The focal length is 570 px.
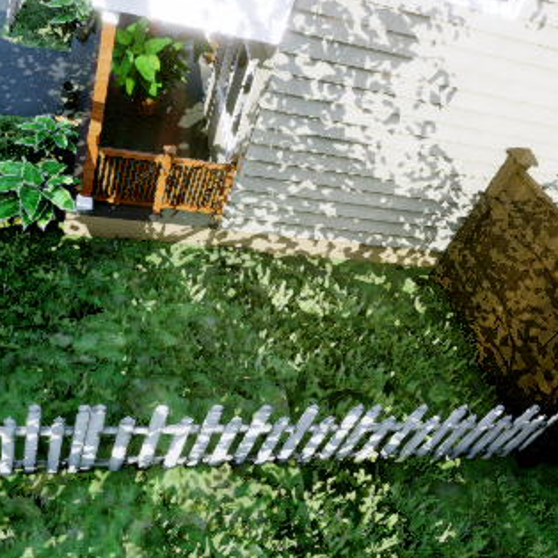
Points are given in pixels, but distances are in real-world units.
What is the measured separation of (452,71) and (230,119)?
3.26m

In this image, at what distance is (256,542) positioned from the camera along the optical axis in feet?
18.8

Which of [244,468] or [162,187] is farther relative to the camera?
[162,187]

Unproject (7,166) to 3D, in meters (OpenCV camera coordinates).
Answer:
(-3.52, -1.49, 7.23)

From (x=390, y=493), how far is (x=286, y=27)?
5067mm

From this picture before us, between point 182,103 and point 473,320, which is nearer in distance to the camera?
point 473,320

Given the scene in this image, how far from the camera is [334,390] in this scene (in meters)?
7.10

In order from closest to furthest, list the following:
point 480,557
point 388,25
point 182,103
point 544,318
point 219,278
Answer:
point 388,25
point 480,557
point 544,318
point 219,278
point 182,103

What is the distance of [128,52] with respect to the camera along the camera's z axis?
7.36 metres

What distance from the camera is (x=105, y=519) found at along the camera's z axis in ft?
18.1

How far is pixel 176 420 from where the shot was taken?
6.27 m

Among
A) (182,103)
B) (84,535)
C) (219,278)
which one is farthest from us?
(182,103)

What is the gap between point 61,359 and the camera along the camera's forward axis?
6313 mm

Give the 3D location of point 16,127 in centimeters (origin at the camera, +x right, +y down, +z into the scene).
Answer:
(-407, -238, 852)

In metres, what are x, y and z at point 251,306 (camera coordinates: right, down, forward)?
(-0.36, 0.29, 7.54)

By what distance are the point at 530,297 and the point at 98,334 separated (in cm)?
520

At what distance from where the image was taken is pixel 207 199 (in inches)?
298

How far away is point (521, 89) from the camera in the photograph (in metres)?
6.77

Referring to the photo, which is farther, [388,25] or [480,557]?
[480,557]

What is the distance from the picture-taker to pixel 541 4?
590 cm

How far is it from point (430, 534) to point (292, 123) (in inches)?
182

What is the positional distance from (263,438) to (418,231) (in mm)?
3857

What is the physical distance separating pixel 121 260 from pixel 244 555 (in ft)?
11.9
